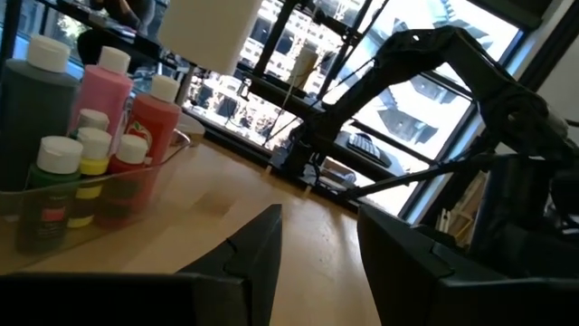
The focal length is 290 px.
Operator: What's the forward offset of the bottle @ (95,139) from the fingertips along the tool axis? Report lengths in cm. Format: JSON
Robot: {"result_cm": 16.5}
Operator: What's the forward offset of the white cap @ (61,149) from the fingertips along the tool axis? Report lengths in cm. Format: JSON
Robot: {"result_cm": 12.4}
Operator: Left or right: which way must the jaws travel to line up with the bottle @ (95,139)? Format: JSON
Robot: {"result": "left"}
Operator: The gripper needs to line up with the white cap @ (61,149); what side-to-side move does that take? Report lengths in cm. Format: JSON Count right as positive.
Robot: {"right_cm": -19.5}
